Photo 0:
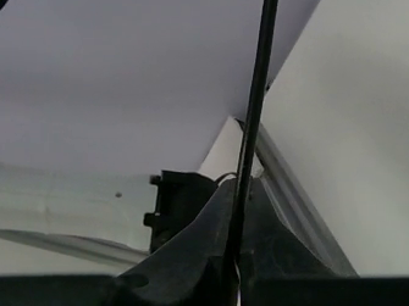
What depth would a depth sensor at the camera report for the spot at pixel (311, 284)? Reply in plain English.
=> Roughly 33 mm from the viewpoint.
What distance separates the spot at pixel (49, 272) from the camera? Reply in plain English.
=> Depth: 869 mm.
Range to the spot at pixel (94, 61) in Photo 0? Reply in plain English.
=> I'd say 720 mm.
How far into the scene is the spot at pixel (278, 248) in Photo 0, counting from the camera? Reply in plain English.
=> Somewhere near 90 mm.
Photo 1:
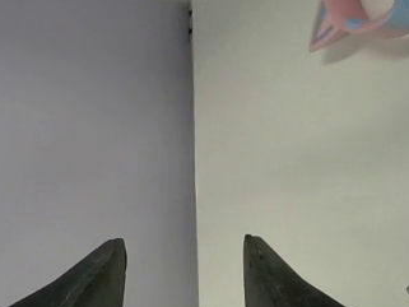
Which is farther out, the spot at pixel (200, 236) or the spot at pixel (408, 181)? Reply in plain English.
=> It's the spot at pixel (200, 236).
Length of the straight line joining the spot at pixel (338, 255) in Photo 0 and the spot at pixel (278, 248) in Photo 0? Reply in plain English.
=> Best guess: 379 mm.
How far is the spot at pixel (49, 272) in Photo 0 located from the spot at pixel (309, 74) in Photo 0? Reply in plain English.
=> They're about 565 mm apart.
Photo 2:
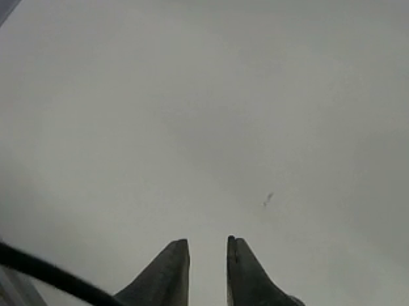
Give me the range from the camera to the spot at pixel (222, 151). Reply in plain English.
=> Looks like 404 mm.
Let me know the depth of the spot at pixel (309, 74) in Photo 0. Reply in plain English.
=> Roughly 608 mm.
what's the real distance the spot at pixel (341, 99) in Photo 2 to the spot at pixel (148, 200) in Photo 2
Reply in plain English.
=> I get 171 mm.
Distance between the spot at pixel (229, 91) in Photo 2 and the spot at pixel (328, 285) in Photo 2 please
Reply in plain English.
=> Around 178 mm, point to point.
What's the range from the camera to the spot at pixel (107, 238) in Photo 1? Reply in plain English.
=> It's roughly 685 mm from the lens.
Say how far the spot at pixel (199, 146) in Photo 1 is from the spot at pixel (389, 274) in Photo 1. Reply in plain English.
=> Around 364 mm, point to point.
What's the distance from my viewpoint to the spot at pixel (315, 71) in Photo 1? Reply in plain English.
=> Looks like 464 mm.
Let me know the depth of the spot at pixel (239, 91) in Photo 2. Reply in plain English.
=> 418 mm.
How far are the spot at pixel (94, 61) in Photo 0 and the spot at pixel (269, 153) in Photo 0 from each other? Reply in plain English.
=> Approximately 292 mm.
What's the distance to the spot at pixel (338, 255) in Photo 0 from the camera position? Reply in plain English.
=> It's roughly 444 mm from the lens.
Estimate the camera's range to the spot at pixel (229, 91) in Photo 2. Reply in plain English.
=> Somewhere near 423 mm.
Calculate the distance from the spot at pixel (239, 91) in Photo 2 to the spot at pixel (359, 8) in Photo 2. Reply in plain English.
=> Looks like 110 mm.
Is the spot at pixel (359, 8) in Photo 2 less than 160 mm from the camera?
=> no
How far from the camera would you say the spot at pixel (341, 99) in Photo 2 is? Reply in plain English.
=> That's 370 mm.
